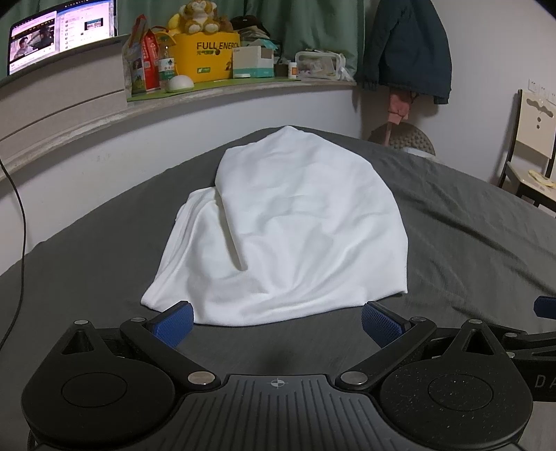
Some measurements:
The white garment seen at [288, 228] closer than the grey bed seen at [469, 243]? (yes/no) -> yes
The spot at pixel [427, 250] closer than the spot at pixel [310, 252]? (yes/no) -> no
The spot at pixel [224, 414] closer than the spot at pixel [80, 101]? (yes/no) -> yes
